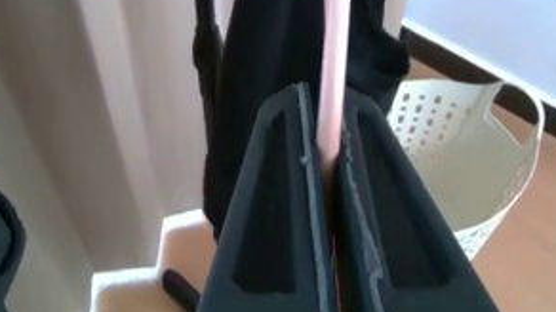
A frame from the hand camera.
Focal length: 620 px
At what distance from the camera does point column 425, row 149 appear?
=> 1.387m
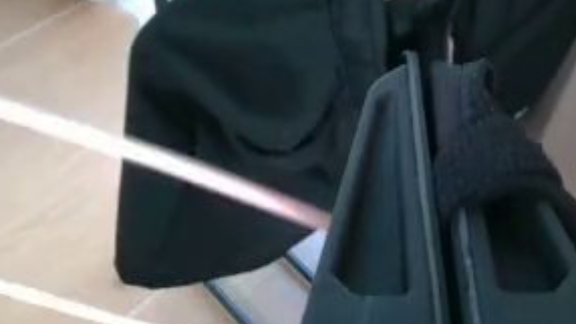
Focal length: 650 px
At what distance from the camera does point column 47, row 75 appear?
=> 1.656m
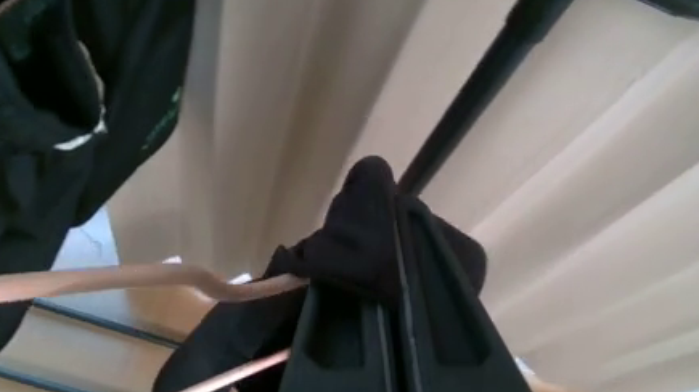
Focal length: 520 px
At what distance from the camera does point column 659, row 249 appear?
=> 0.793m
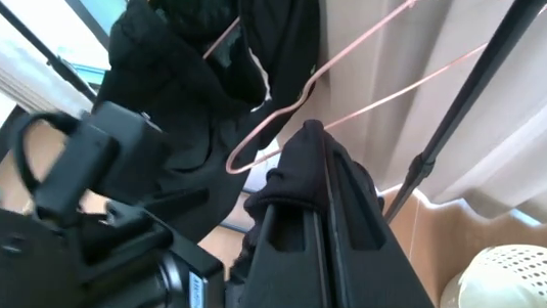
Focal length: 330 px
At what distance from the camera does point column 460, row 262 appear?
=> 1.113m
